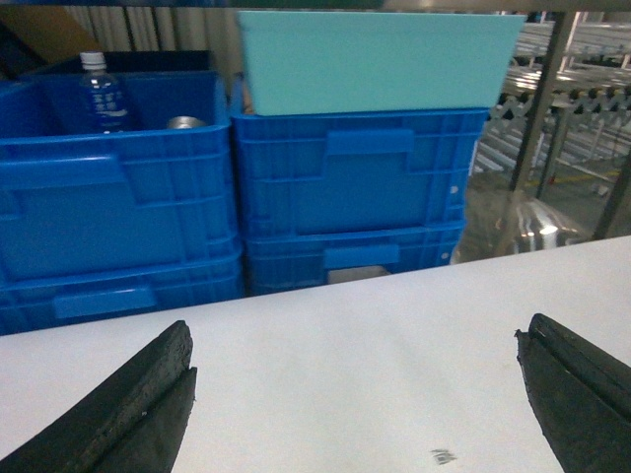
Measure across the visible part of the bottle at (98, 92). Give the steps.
Physical size: about 5.3 cm
Edge pixels: (85, 96), (118, 86)
Size in pixels = sqrt((118 - 85)^2 + (96 - 86)^2) = 34 px
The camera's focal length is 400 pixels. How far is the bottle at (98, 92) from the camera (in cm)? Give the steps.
Depth = focal length * physical size / size in pixels = 400 * 5.3 / 34 = 62.4 cm
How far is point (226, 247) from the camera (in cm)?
48.3
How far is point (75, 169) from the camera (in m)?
0.380
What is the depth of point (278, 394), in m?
0.380
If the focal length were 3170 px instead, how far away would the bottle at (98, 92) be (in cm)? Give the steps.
Depth = focal length * physical size / size in pixels = 3170 * 5.3 / 34 = 494.1 cm
